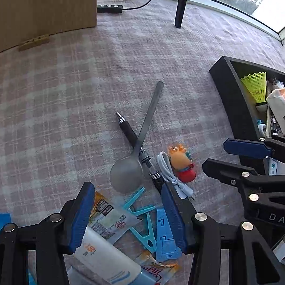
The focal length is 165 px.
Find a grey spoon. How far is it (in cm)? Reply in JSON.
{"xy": [127, 175], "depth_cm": 20.1}
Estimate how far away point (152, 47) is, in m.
0.26
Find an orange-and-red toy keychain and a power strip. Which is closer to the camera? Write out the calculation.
Orange-and-red toy keychain: at (181, 164), depth ≈ 19.4 cm
Power strip: at (110, 9), depth ≈ 25.8 cm
Depths: 19.4 < 25.8
Closer to the camera: orange-and-red toy keychain
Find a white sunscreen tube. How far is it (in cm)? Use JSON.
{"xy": [104, 258], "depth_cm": 15.0}
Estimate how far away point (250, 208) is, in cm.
8.1
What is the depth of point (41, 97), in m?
0.21
